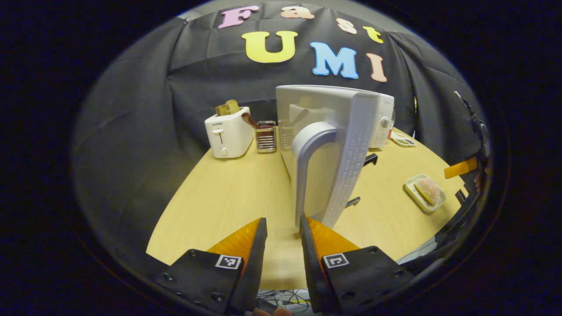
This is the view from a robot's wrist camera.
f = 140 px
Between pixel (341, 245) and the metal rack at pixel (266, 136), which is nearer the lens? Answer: That would be pixel (341, 245).
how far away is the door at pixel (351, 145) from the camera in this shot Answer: 11.0 cm.
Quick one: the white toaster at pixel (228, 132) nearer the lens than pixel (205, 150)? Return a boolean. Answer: true
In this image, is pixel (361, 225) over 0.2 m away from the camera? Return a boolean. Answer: true
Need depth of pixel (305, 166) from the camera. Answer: About 13.8 cm from the camera.
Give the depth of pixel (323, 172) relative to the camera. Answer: Roughly 15.8 cm from the viewpoint.
